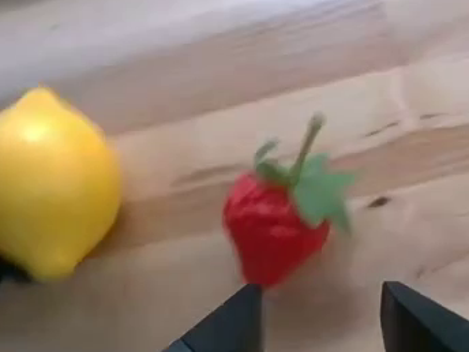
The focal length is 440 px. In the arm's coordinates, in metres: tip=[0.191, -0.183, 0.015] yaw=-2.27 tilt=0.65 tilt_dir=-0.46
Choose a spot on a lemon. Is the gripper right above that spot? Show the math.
Lemon: at (40, 180)
Spot straight below the gripper: (338, 310)
Gap right in the picture ~ -0.081 m
Gap up in the picture ~ 0.035 m
Picture right, in the arm's axes = (cos(yaw), sin(yaw)) = (cos(-2.27), sin(-2.27)) = (-0.644, -0.765)
Picture up, in the arm's axes = (-sin(yaw), cos(yaw)) = (0.765, -0.644)
Move = gap right * picture right + gap up * picture up = -0.081 * (-0.644, -0.765) + 0.035 * (0.765, -0.644) = (0.079, 0.039) m
Goal = tip + move = (0.191, -0.183) + (0.079, 0.039) = (0.270, -0.144) m
Distance to move = sqrt(0.079**2 + 0.039**2) = 0.088 m
Lined up (within 0.02 m)? 0.088 >= 0.02, so no
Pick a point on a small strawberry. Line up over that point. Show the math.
Small strawberry: at (277, 224)
Spot straight below the gripper: (338, 310)
Gap right in the picture ~ -0.015 m
Gap up in the picture ~ 0.023 m
Picture right, in the arm's axes = (cos(yaw), sin(yaw)) = (cos(-2.27), sin(-2.27)) = (-0.644, -0.765)
Picture up, in the arm's axes = (-sin(yaw), cos(yaw)) = (0.765, -0.644)
Move = gap right * picture right + gap up * picture up = -0.015 * (-0.644, -0.765) + 0.023 * (0.765, -0.644) = (0.027, -0.003) m
Goal = tip + move = (0.191, -0.183) + (0.027, -0.003) = (0.218, -0.186) m
Distance to move = sqrt(0.027**2 + (-0.003)**2) = 0.027 m
Lined up to begin with (within 0.02 m)? 0.027 >= 0.02, so no
